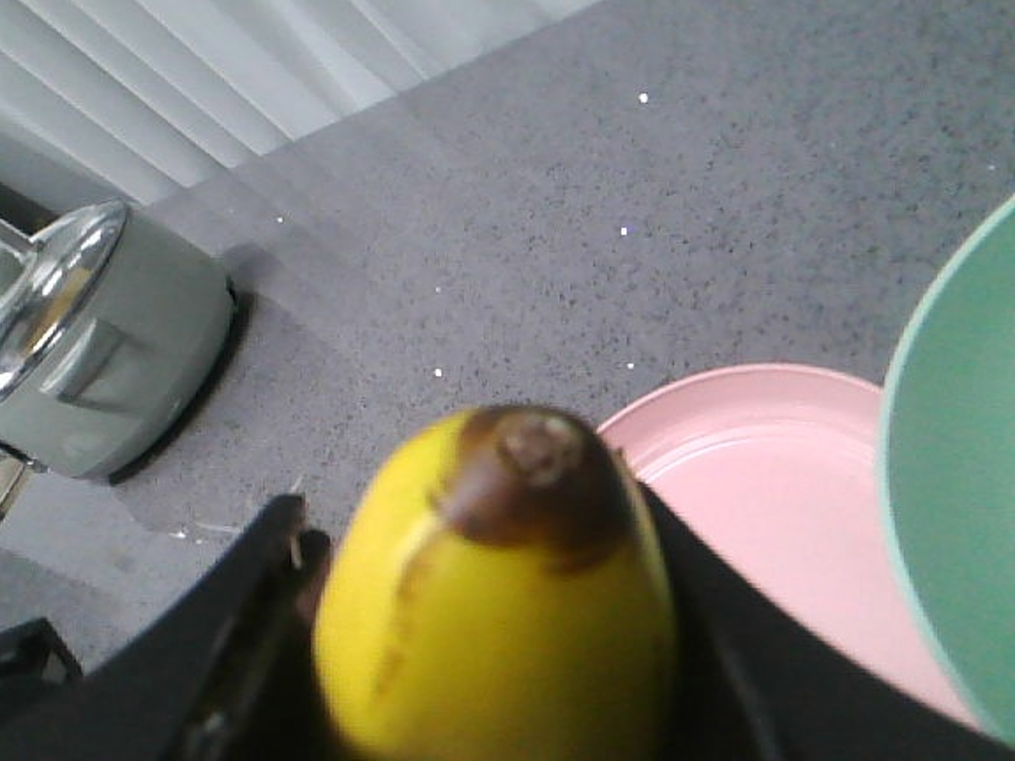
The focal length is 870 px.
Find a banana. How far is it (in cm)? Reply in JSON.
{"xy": [495, 620], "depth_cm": 7.1}
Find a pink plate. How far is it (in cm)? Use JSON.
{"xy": [758, 452], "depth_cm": 35.1}
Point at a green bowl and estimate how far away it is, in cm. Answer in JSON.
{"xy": [947, 459], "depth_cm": 22.7}
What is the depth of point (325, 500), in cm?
56.2
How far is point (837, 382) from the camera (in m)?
0.32
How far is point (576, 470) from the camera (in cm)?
7.9
